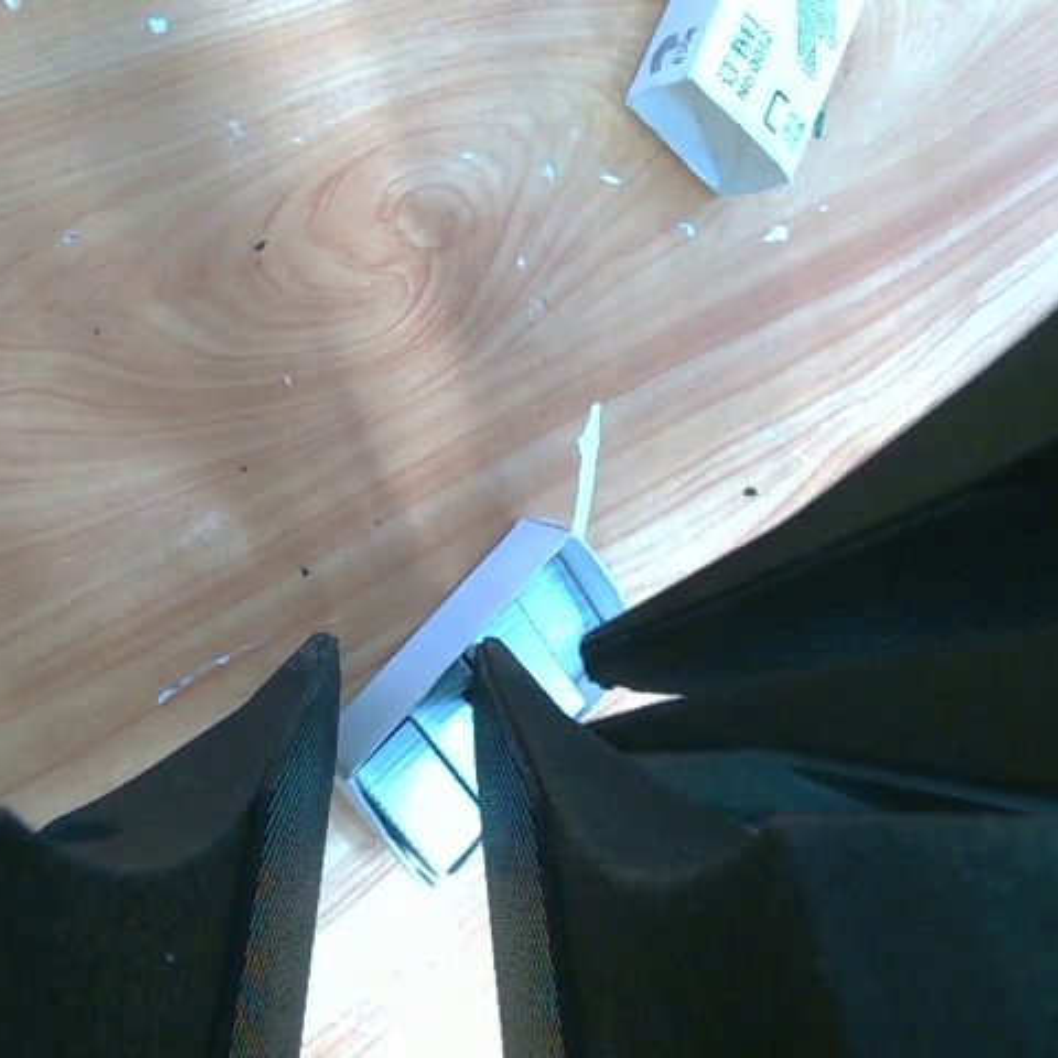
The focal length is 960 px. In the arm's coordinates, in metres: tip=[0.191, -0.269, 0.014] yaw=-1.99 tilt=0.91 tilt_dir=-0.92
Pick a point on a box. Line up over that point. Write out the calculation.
Box: at (741, 60)
Where the gripper would land: (373, 645)
Offset right in the picture ≈ 0.057 m
Offset up in the picture ≈ 0.099 m
Picture right, in the arm's axes = (cos(yaw), sin(yaw)) = (cos(-1.99), sin(-1.99)) = (-0.407, -0.913)
Picture up, in the arm's axes = (-sin(yaw), cos(yaw)) = (0.913, -0.407)
Move = offset right * picture right + offset up * picture up = 0.057 * (-0.407, -0.913) + 0.099 * (0.913, -0.407) = (0.067, -0.092) m
Goal = tip + move = (0.191, -0.269) + (0.067, -0.092) = (0.258, -0.361) m
Distance to move = sqrt(0.067^2 + (-0.092)^2) = 0.114 m
Lined up already (within 0.02 m)? 0.114 >= 0.02, so no
